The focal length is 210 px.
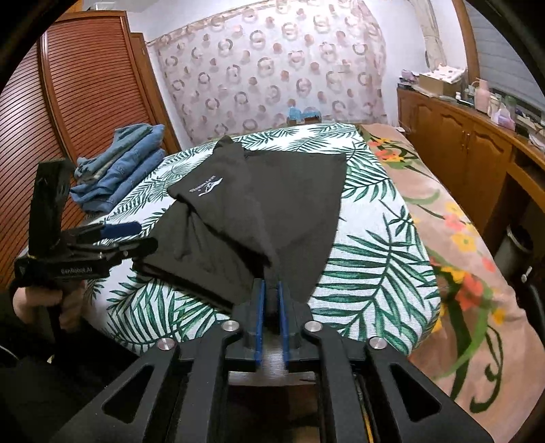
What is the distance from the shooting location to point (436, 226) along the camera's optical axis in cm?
45.2

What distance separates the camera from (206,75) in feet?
5.145

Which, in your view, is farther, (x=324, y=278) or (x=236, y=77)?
(x=236, y=77)

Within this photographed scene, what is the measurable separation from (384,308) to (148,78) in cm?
167.3

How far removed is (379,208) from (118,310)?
0.248 meters

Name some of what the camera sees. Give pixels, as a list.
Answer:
- dark pants (259, 204)

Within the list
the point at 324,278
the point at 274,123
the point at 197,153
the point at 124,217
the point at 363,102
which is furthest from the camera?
the point at 274,123

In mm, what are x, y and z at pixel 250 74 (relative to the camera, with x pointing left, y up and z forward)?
(189, 1455, 1554)

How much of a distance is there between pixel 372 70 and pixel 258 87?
1.054m

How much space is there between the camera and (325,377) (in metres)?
0.053

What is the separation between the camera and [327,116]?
5.662ft

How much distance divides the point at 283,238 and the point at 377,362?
0.120 metres

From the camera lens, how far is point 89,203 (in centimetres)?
35.5

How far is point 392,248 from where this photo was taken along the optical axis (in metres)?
0.135

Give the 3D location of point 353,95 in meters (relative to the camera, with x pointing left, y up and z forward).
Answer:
(-0.733, 1.234, 1.523)

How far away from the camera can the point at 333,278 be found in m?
0.134

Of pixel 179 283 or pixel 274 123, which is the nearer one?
pixel 179 283

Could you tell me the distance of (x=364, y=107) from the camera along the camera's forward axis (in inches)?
61.67
